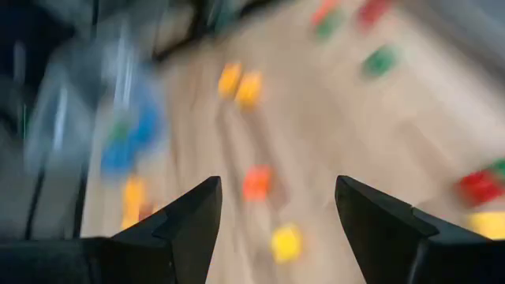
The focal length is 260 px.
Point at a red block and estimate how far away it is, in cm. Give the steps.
Location: (479, 185)
Opposite edges: (473, 172), (486, 201)
Apparent size = sqrt((486 - 473)^2 + (201 - 172)^2) = 32 px
Physical size: about 3.3 cm
Depth = focal length * physical size / apparent size = 260 * 3.3 / 32 = 26.8 cm
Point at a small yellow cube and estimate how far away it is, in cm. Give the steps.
Location: (286, 240)
Opposite edges: (271, 243), (301, 243)
Apparent size = 301 - 271 = 30 px
Physical size: about 3.8 cm
Depth = focal length * physical size / apparent size = 260 * 3.8 / 30 = 32.9 cm
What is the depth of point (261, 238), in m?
0.361
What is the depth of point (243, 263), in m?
0.354
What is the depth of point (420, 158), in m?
0.337
